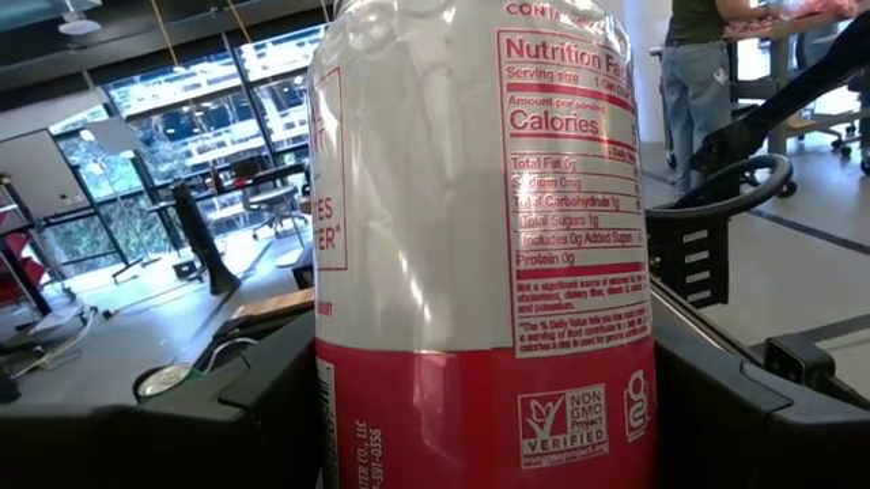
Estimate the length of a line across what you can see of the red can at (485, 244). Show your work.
Physical size ~ 6.1 cm
Edges: (314, 249), (646, 240)
Size in the image = sqrt((646 - 314)**2 + (249 - 240)**2) = 332 px
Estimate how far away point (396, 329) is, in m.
0.069
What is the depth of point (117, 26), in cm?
380.5
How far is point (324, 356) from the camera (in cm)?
7.9
